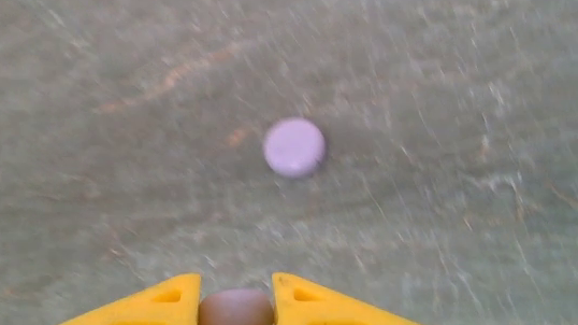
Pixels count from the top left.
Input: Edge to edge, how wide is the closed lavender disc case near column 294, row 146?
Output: about 5.1 cm
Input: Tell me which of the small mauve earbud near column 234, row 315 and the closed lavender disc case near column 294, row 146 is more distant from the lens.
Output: the closed lavender disc case
